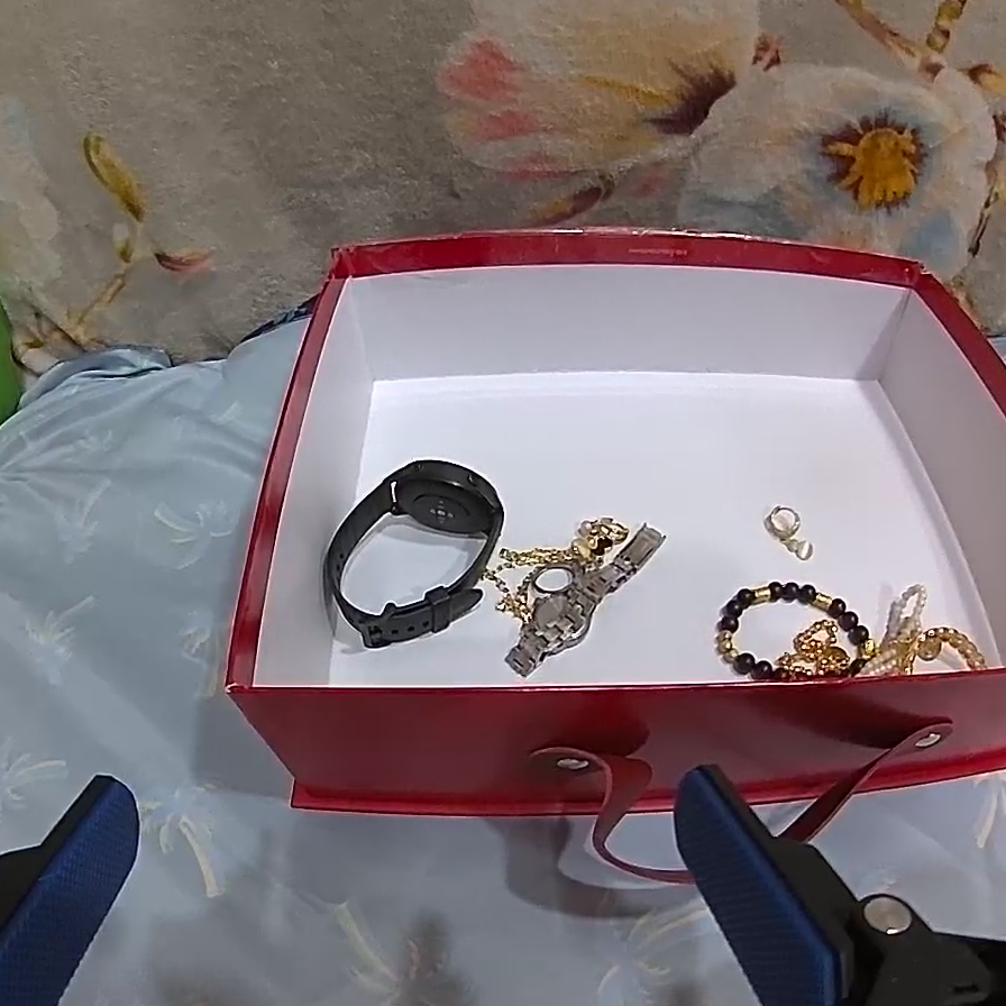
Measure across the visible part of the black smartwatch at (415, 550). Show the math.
Real size ≈ 6.7 cm
Opposite edges: (368, 494), (467, 612)
Size in the image = √((467 - 368)² + (612 - 494)²) = 154 px
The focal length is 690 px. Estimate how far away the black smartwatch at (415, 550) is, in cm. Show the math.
Distance = focal length · real size / size in the image = 690 · 6.7 / 154 = 30.0 cm
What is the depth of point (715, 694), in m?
0.162
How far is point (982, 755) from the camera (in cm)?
20.3
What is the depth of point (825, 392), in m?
0.339
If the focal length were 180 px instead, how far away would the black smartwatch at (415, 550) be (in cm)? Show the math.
Distance = focal length · real size / size in the image = 180 · 6.7 / 154 = 7.8 cm
